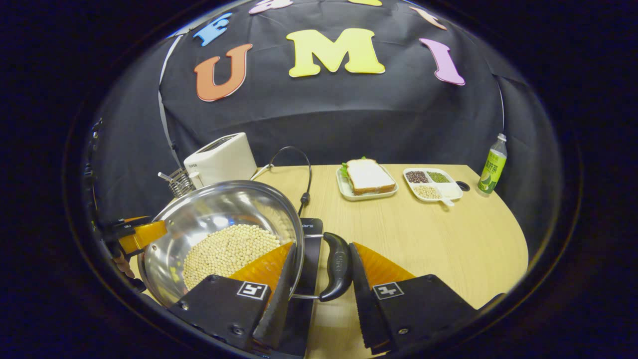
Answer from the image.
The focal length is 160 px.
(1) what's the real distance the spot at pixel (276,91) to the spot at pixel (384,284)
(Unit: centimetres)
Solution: about 66.7 cm
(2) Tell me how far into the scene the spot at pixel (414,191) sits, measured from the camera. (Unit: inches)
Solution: about 13.8 in
